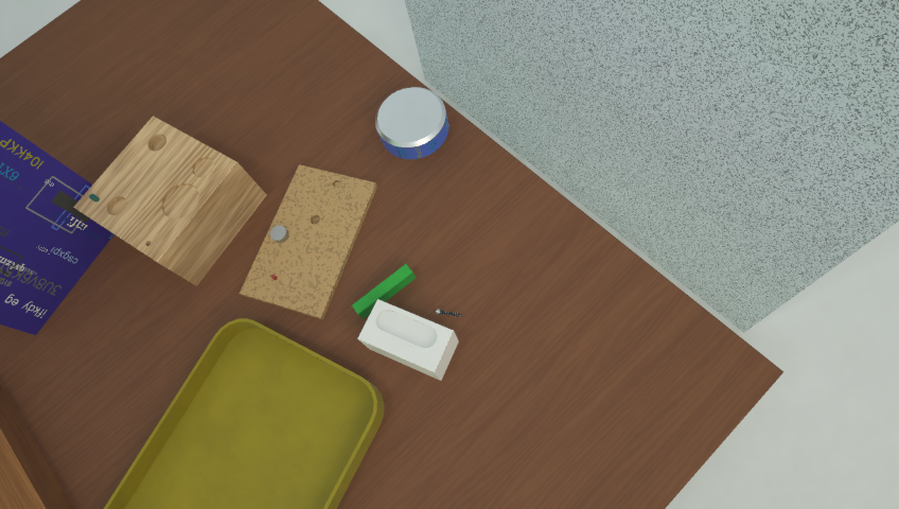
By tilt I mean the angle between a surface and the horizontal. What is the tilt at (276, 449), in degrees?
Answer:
0°
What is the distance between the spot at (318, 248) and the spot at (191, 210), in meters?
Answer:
0.140 metres
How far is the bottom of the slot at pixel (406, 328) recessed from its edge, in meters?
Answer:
0.005 metres
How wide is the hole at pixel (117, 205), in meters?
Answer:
0.023 metres
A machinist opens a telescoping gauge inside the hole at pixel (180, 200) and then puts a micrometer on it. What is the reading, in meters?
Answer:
0.043 metres
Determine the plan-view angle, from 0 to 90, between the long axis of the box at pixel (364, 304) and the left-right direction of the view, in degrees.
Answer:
38°
